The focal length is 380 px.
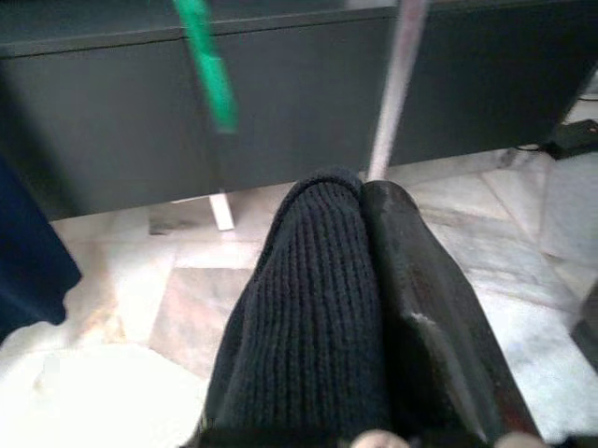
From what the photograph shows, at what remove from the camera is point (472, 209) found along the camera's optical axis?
3.266 feet

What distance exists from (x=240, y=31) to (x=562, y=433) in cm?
85.5

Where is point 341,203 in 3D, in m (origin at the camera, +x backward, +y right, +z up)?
(-0.075, 0.008, 0.003)

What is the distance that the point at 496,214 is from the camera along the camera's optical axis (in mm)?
985

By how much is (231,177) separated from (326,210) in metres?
0.671

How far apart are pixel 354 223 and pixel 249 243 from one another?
34.82 inches

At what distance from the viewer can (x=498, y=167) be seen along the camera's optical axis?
1092mm

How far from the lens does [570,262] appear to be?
89.1 centimetres

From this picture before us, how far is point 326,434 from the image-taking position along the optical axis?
0.062 metres

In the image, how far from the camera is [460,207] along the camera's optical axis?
1001 mm

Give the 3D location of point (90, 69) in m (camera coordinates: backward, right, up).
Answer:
(-0.504, -0.280, 0.202)

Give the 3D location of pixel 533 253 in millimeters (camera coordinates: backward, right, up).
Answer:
(-909, 566, -80)

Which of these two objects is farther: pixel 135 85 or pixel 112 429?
pixel 112 429

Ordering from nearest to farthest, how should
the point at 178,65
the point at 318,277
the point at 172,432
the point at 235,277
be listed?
the point at 318,277, the point at 178,65, the point at 172,432, the point at 235,277

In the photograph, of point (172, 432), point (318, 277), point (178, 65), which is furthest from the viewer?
point (172, 432)

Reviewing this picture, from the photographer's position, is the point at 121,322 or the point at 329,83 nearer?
the point at 329,83

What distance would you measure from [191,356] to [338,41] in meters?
0.646

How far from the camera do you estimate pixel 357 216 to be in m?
0.073

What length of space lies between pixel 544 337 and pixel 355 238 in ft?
2.971

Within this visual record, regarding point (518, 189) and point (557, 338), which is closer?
point (557, 338)

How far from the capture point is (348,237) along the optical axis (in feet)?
0.219

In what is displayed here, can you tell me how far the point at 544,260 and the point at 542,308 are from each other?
0.432ft

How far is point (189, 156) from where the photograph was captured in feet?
2.164
